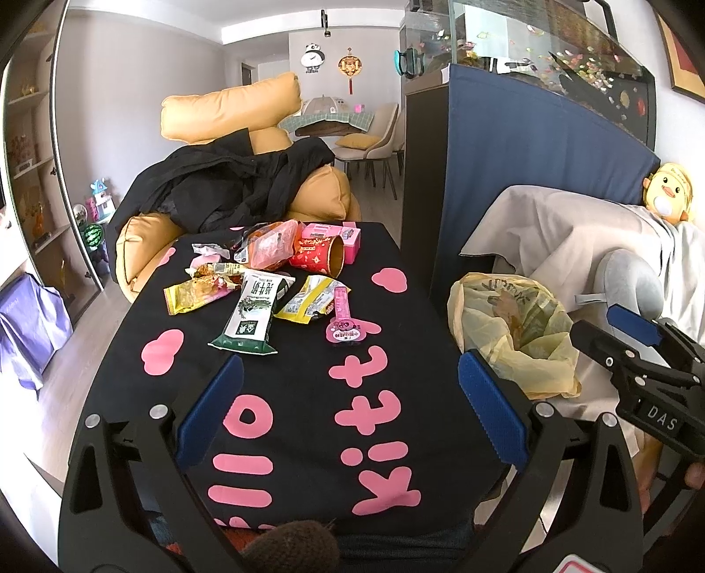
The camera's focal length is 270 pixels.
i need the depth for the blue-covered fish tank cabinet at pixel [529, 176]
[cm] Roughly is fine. Approximately 53 centimeters
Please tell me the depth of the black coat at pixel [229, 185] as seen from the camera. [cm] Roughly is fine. Approximately 71 centimeters
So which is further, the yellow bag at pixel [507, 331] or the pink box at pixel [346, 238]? The pink box
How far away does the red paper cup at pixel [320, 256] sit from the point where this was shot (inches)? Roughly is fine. Approximately 18 inches
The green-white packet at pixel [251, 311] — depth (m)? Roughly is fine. Approximately 0.35 meters
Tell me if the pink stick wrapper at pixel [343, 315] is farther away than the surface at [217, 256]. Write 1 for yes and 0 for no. 0
